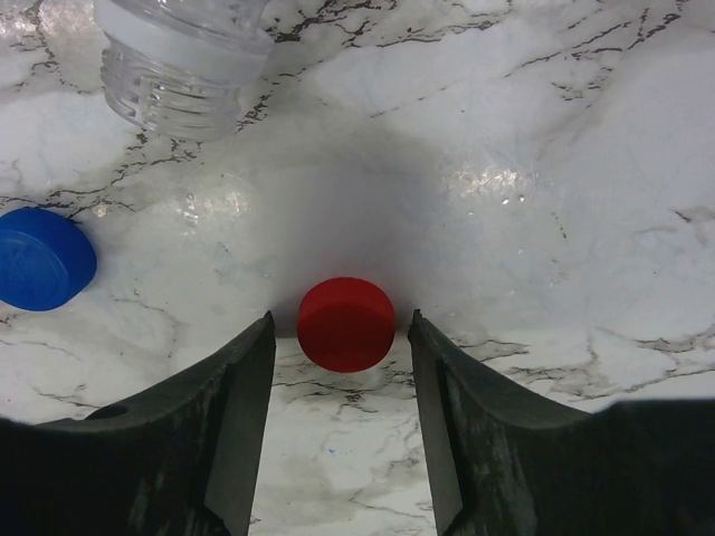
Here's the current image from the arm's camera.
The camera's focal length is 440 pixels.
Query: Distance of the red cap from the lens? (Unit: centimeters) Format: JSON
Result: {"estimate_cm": 13.8}
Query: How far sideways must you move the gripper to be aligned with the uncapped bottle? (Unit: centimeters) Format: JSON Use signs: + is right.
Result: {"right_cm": -2.5}
